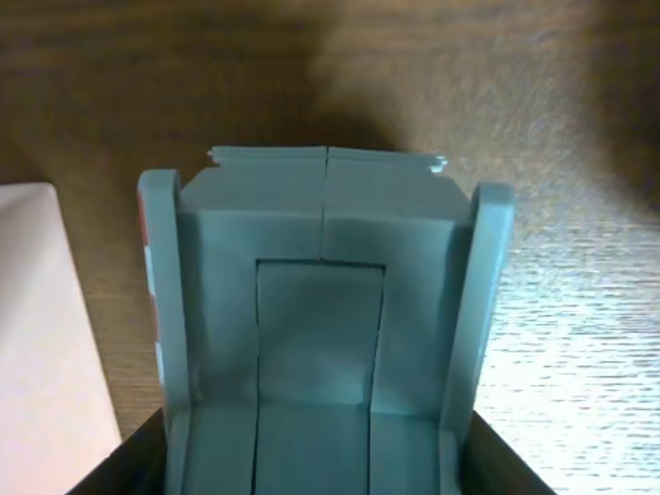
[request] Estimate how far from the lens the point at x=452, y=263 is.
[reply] About 7 cm from the camera.
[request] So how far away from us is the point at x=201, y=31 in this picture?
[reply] Maybe 12 cm.
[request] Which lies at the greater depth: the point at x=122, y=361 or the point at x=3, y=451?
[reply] That would be the point at x=122, y=361.
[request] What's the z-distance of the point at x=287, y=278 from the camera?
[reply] Looks like 7 cm.
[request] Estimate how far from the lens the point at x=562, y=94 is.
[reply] It's about 13 cm away.
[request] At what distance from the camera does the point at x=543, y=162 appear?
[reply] I'd say 13 cm.
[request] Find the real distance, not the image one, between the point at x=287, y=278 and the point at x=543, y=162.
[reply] That's roughly 9 cm.
